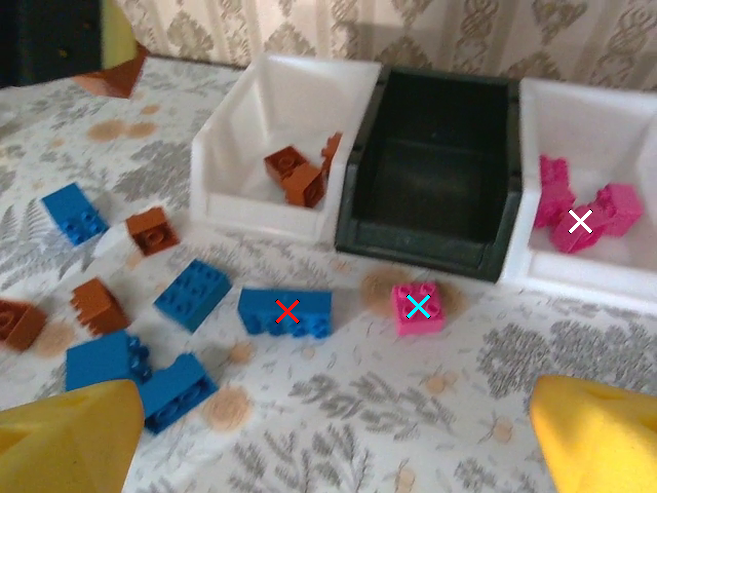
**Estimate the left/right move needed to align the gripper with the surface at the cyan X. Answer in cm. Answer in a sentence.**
Seen from the wrist camera, the surface at the cyan X is offset from the fingertips by 6.1 centimetres right.

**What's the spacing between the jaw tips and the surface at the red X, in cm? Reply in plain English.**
Distance from the fingertips to the surface at the red X: 17.9 centimetres.

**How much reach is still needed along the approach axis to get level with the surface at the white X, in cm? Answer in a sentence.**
Along the tool axis, the surface at the white X sits beyond the tool tip by 21.3 centimetres.

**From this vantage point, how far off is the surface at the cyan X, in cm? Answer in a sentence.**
Measured from the camera, the surface at the cyan X is 28.2 centimetres away.

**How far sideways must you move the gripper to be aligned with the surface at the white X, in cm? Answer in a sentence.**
The left/right displacement of the surface at the white X relative to the tool tip is 19.1 centimetres right.

